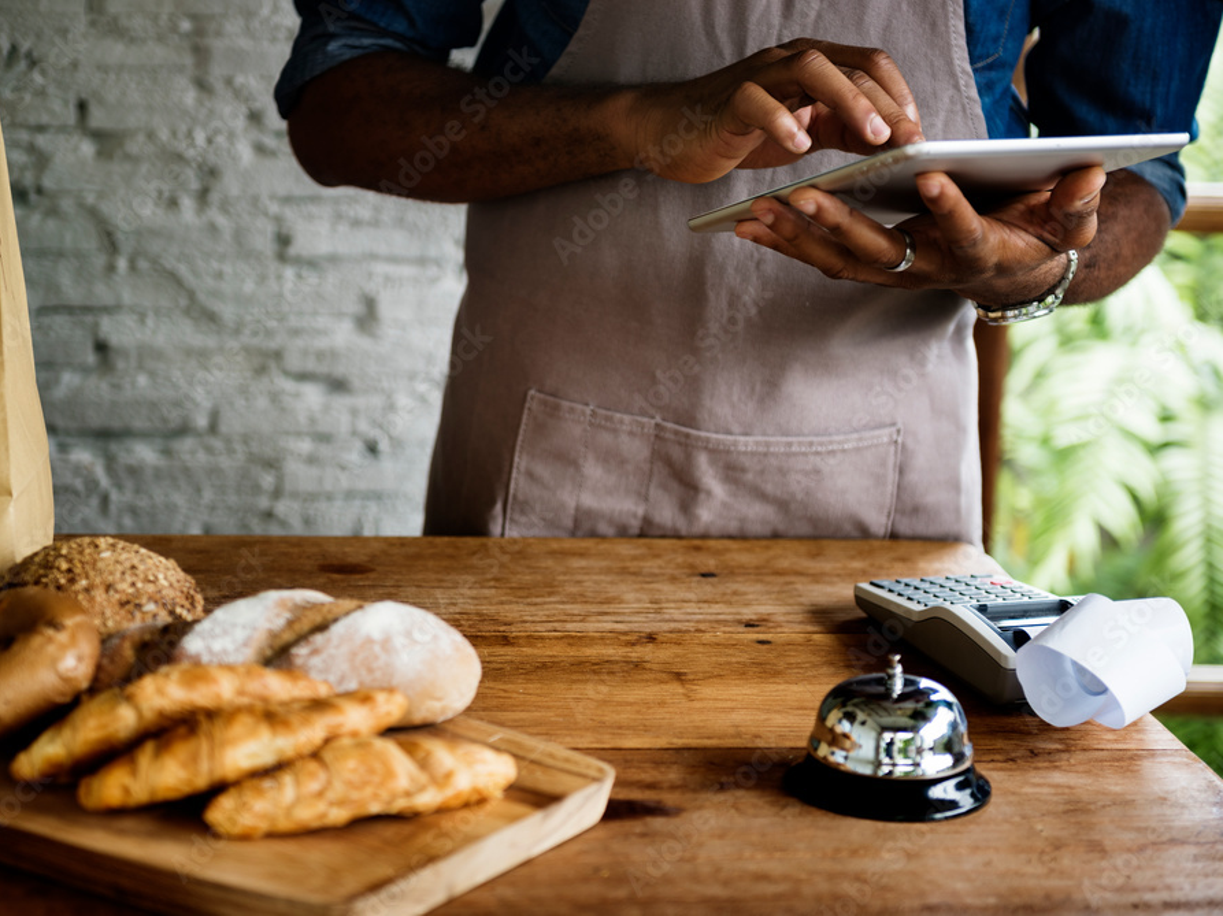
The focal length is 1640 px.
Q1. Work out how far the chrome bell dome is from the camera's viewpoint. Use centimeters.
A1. It's roughly 70.3 cm from the lens.

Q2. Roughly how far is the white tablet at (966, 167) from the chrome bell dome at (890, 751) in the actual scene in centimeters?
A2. 32.8 cm or so.

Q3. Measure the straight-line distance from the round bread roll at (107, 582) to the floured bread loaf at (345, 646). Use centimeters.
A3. Best guess: 13.8 cm.

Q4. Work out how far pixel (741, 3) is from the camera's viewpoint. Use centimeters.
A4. About 117.4 cm from the camera.

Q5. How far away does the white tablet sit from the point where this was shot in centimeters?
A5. Maybe 86.3 cm.

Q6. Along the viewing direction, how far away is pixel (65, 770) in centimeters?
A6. 66.7 cm from the camera.

